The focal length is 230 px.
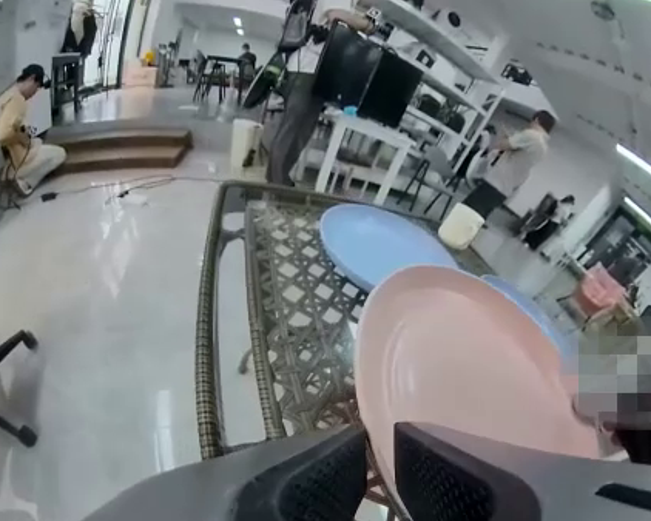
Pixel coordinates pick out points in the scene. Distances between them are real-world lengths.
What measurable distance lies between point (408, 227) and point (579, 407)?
0.398 m

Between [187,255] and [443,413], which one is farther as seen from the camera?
[187,255]

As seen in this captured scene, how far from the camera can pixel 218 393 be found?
0.166m

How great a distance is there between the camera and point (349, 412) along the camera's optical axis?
0.599 feet

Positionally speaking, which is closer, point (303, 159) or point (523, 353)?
point (523, 353)

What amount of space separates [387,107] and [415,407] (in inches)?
73.51

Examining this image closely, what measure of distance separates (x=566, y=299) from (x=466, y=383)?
422.4 cm

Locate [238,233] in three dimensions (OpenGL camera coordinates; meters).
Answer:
(-0.126, 0.041, -0.344)

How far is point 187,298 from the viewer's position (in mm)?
1000

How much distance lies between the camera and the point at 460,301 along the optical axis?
0.178 m

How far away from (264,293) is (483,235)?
381.1cm

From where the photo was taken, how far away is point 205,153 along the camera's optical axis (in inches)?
89.78

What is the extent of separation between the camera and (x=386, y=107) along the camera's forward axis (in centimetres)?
151.5

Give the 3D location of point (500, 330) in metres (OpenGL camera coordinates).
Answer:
(0.160, -0.060, -0.169)

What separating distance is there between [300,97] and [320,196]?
1.301 m

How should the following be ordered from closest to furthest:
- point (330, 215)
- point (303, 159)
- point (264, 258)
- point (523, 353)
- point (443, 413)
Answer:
point (443, 413) < point (523, 353) < point (264, 258) < point (330, 215) < point (303, 159)

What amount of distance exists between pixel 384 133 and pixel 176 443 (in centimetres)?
189.7

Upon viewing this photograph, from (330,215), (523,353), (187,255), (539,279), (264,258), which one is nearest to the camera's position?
(523,353)

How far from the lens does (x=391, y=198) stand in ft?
8.897

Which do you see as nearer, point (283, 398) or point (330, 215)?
point (283, 398)

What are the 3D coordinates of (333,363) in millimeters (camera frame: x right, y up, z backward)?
(6, -103, -221)

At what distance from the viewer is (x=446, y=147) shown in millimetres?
2891

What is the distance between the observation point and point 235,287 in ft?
0.941
